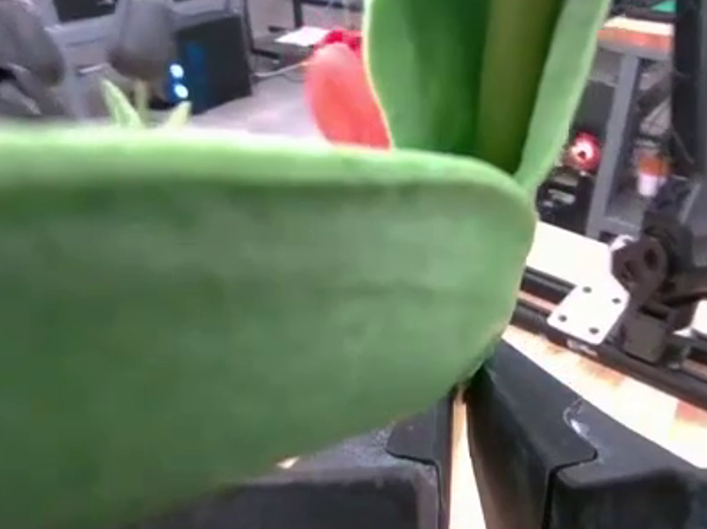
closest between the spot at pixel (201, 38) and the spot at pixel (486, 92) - The spot at pixel (486, 92).
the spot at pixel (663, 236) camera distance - 15.8 inches.
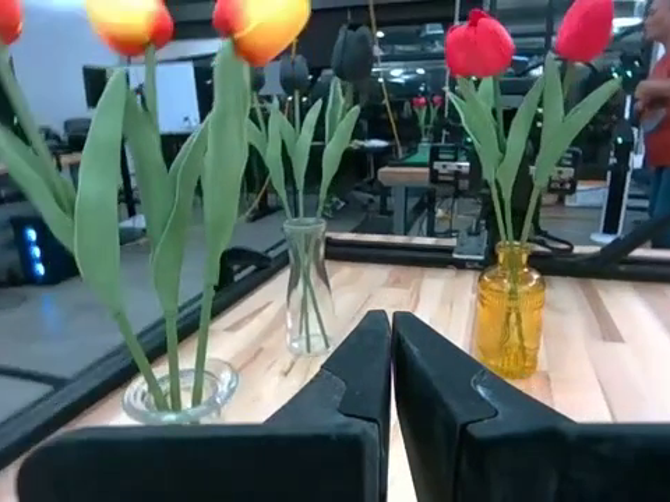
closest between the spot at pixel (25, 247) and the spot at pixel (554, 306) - The spot at pixel (554, 306).
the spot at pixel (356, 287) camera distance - 27.0 inches.
